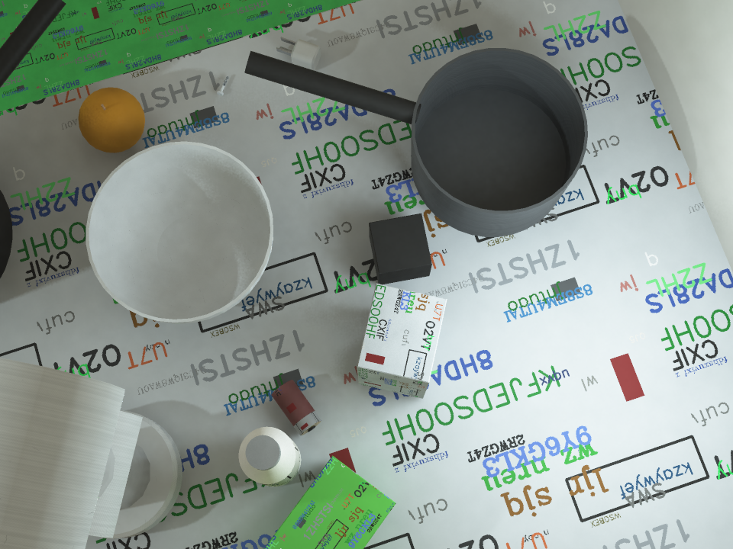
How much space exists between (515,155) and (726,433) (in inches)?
13.84

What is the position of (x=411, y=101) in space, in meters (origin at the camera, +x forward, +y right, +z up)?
(1.058, 0.043, 0.168)

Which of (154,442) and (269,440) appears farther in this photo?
(154,442)

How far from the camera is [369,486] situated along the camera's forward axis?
3.276ft

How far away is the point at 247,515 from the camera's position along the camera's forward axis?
1.06 meters

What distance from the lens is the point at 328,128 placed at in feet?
3.77

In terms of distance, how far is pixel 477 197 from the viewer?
1.13m

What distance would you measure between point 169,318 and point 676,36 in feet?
1.85

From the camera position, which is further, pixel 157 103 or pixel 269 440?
pixel 157 103

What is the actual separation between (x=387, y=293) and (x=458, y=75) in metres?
0.26

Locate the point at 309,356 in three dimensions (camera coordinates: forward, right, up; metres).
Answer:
(1.096, -0.057, -0.083)

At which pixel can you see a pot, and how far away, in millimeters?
[474, 134], 1143 millimeters

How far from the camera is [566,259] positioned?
1.12 meters

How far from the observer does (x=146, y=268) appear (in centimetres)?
110.8

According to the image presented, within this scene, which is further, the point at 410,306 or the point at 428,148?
the point at 428,148

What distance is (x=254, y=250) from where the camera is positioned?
109.6cm

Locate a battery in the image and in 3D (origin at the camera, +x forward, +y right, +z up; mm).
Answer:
[296,407], at (1058, -68, -130)

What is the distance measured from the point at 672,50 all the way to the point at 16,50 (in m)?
0.64

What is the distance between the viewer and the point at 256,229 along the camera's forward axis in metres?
1.10
